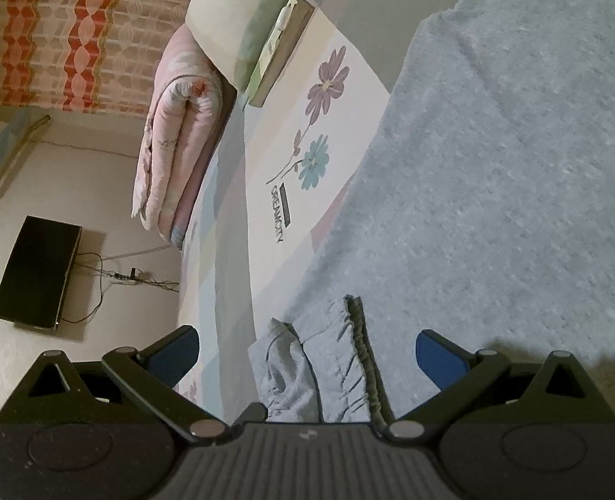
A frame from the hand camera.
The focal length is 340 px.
<question>Let me know the depth of the surface at column 414, row 135. (Unit: cm) Answer in JSON.</question>
<answer>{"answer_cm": 22.5}</answer>
<question>Which is closer to where the photo was taken from, the surface at column 298, row 137 or the surface at column 488, row 213? Answer in JSON.</question>
<answer>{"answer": "surface at column 488, row 213"}</answer>
<question>Please tell me the depth of the surface at column 521, row 141 as seen from the camera. (Unit: cm) Answer in JSON.</question>
<answer>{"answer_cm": 14.9}</answer>
<question>How far is the surface at column 431, row 102 to the surface at column 414, row 135 (cm)? Answer in JSON.</question>
<answer>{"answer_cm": 2.8}</answer>
<question>how far away is the surface at column 189, row 394 from the camera in this shot
(Unit: cm) Answer in JSON.</question>
<answer>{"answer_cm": 91.5}</answer>
